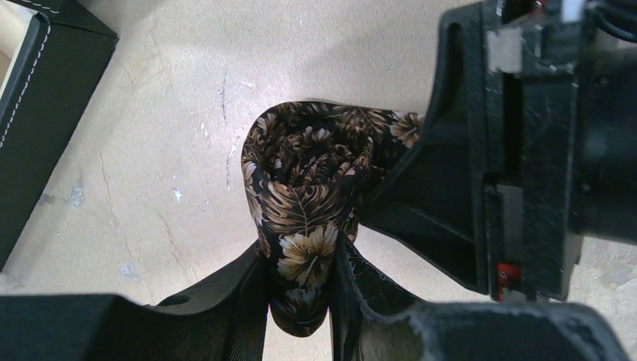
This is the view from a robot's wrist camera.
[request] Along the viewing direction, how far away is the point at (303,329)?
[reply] 121 millimeters, roughly.
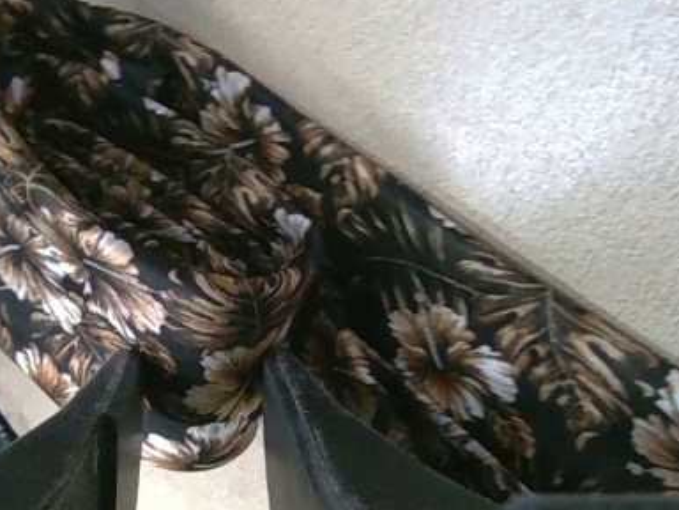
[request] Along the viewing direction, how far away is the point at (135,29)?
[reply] 162 millimeters, roughly.
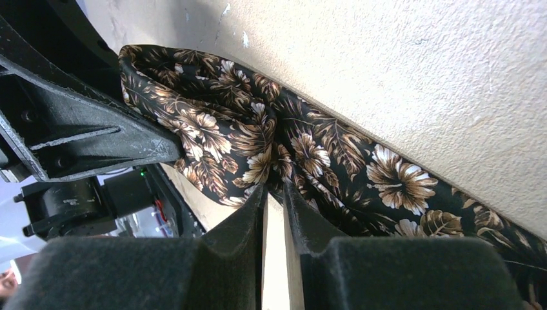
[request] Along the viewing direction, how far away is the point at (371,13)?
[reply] 88 millimeters, roughly.
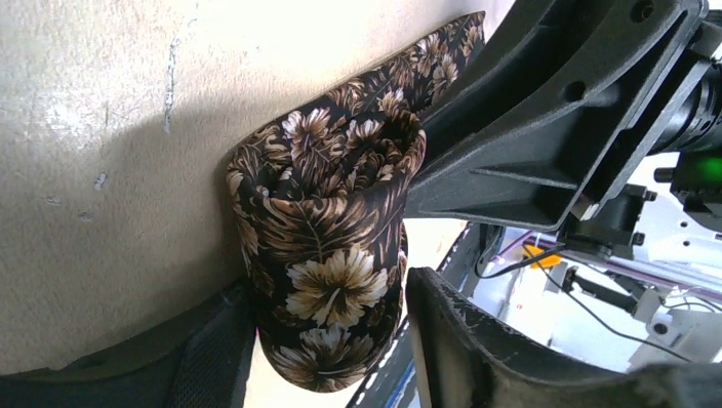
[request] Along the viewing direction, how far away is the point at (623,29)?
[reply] 154 millimeters, roughly.
